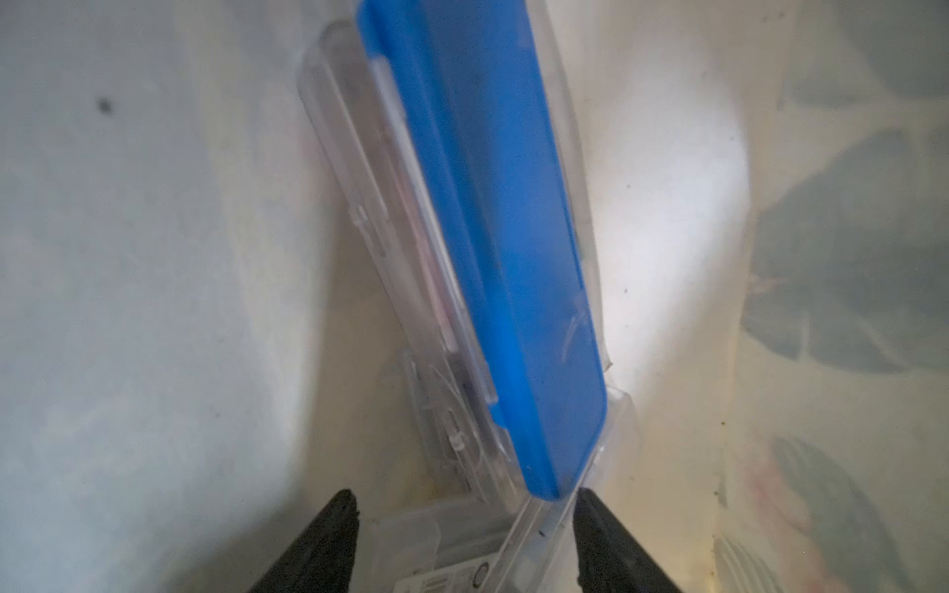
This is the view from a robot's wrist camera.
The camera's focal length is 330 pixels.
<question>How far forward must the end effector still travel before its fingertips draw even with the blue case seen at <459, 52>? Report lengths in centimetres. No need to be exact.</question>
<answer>Approximately 3 cm</answer>
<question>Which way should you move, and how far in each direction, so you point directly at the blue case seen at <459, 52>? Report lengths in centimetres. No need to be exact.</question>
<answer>Left 0 cm and up 10 cm</answer>
